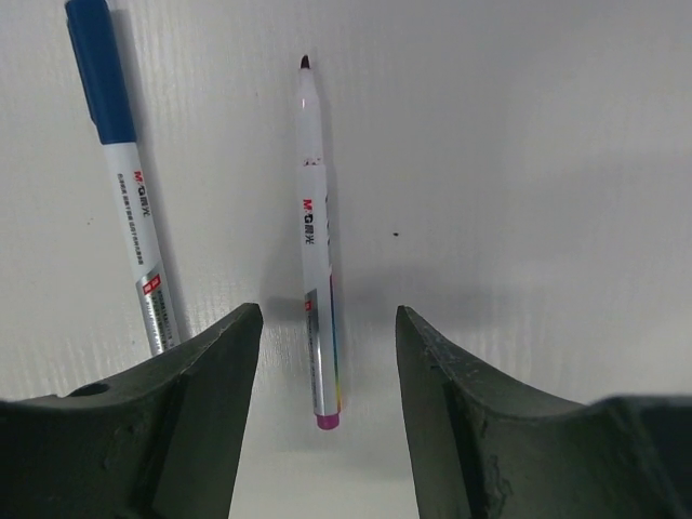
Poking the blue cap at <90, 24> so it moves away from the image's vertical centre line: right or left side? Right.
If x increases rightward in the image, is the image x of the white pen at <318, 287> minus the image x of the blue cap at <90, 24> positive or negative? Positive.
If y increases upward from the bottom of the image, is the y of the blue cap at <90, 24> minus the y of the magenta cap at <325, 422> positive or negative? Positive.
